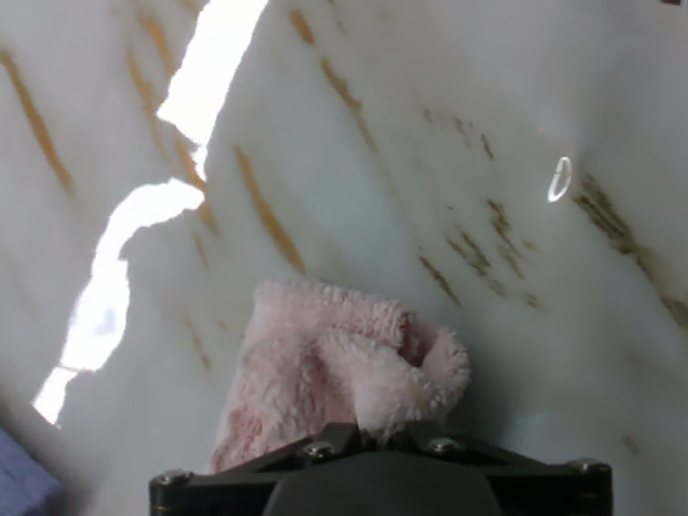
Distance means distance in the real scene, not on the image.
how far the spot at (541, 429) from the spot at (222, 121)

~7.9 inches

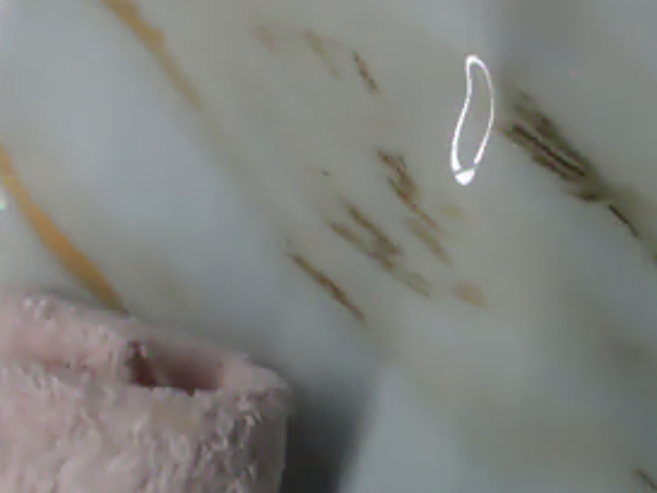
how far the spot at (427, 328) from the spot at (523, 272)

~1.2 inches

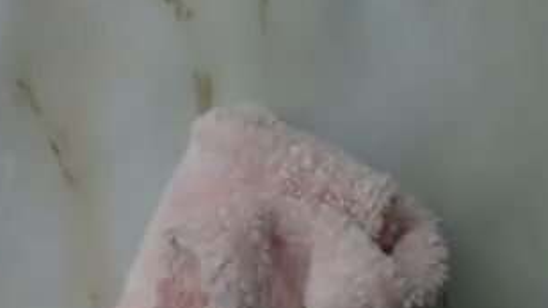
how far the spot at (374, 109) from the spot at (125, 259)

~4.1 inches

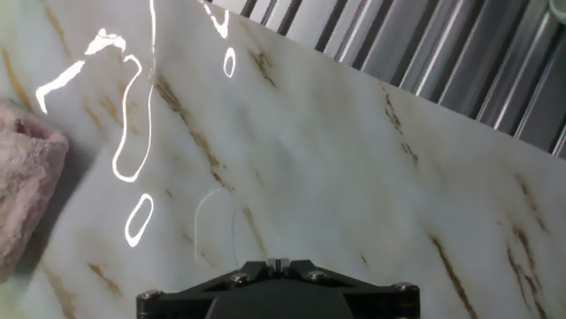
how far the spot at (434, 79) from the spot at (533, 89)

~3.6 inches

